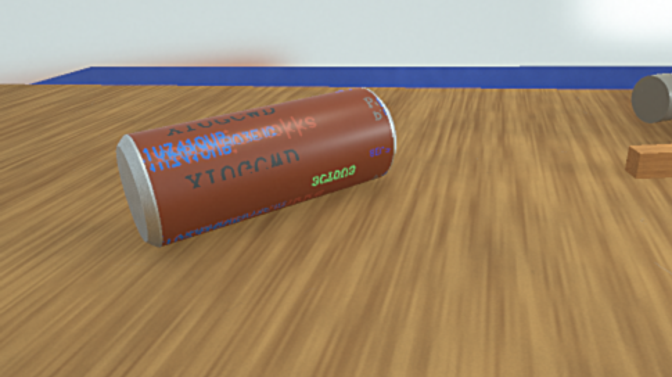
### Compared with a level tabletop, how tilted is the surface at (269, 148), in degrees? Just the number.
59

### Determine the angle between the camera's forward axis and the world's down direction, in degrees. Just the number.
66

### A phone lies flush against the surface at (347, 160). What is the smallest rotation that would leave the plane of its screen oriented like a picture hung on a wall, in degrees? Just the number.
2

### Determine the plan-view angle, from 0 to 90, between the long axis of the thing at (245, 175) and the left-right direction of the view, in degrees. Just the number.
32

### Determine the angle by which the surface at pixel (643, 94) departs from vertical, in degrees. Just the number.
0

